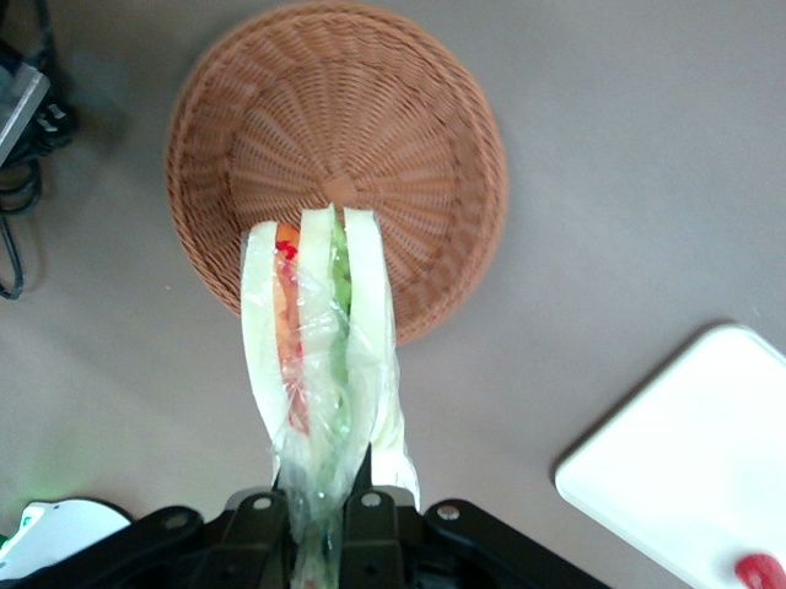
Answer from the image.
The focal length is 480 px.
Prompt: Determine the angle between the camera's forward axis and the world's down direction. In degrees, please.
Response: 20 deg

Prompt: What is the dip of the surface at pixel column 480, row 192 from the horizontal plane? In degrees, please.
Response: 61 deg

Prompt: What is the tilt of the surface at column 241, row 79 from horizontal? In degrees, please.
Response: 58 deg

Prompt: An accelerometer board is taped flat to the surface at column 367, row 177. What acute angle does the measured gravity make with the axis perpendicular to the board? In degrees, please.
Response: 2 deg

